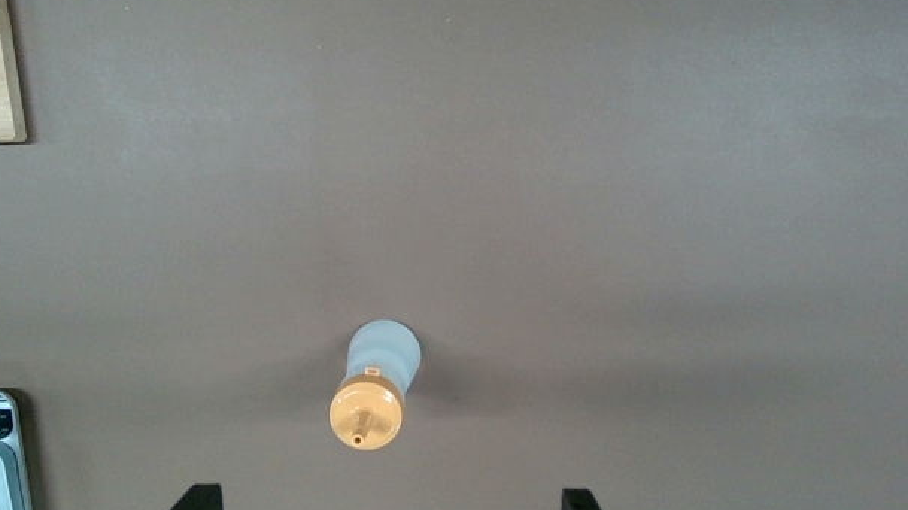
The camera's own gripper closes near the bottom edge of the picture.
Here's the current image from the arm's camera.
The left/right gap between the gripper fingers and the translucent whitish squeeze bottle seen at (366,413) measures 1.4 inches left.
The axial distance from the jaws to the translucent whitish squeeze bottle seen at (366,413) is 9.6 inches.
